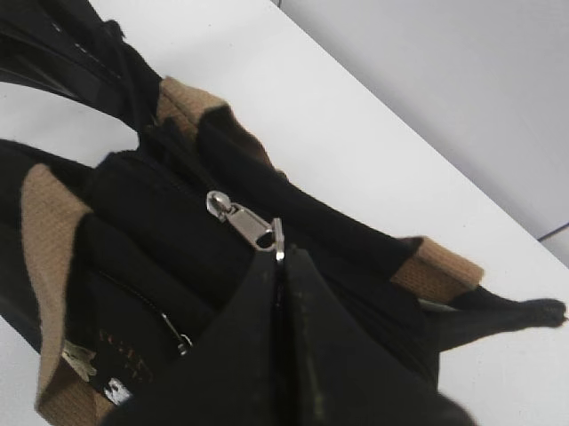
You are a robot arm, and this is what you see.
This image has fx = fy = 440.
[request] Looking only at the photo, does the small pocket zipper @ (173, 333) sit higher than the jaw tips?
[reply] No
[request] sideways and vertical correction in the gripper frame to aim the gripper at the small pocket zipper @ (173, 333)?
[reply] Left by 4.1 cm, down by 4.3 cm
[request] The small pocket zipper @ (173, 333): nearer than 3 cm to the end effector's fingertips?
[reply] No
